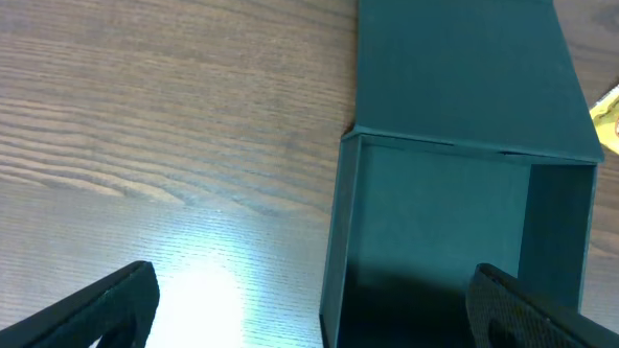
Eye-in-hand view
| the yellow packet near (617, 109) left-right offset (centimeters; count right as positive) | 31.8 |
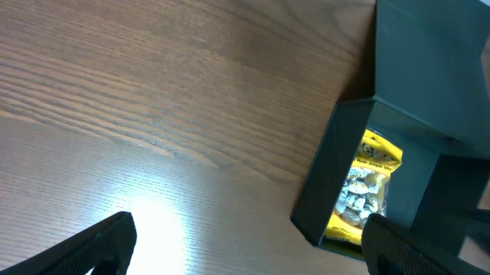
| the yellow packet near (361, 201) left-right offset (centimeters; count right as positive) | 15.3 |
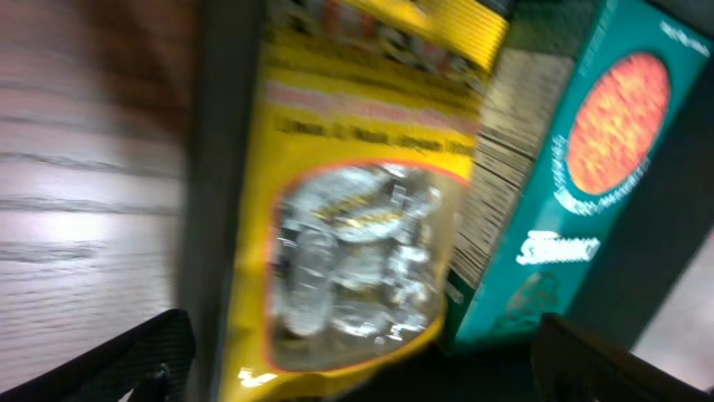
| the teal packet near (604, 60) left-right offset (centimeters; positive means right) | 9.3 |
